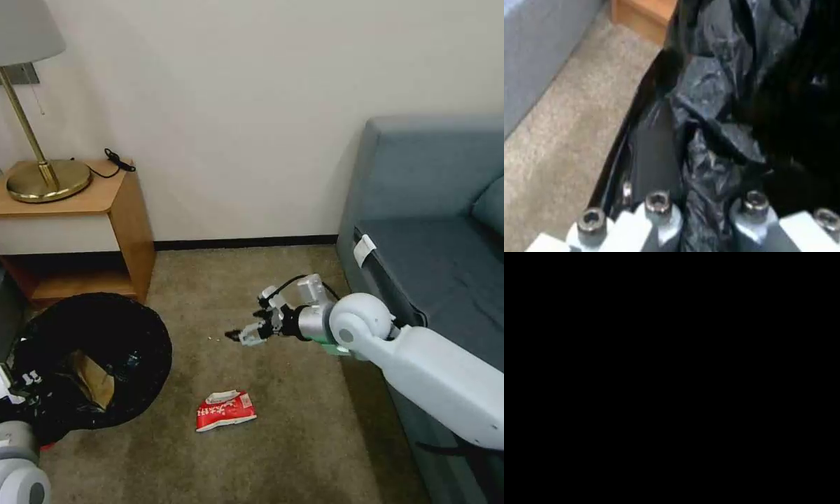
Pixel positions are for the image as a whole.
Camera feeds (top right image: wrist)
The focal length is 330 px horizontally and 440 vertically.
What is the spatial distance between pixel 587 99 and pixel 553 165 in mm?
129

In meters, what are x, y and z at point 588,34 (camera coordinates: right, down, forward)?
(-0.188, -0.154, 0.734)

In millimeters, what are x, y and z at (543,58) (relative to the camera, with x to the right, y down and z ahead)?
(-234, -91, 585)

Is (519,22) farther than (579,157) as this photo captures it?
No

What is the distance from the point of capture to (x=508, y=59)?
498 millimetres

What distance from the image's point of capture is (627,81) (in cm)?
68.2

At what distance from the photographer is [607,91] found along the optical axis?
660 millimetres

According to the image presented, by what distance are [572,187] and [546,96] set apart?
164mm

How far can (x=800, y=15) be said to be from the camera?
0.15 metres

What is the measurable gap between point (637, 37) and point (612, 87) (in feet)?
0.44

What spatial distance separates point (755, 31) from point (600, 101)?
0.54 metres

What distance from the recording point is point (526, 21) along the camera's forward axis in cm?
51.0

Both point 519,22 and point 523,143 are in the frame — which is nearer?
point 519,22

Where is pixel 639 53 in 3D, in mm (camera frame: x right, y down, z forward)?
(-74, -120, 730)

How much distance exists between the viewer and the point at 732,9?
0.451 feet

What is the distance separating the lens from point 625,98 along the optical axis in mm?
658

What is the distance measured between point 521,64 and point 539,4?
0.262ft

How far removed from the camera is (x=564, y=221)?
0.51m

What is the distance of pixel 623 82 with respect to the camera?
0.68 metres
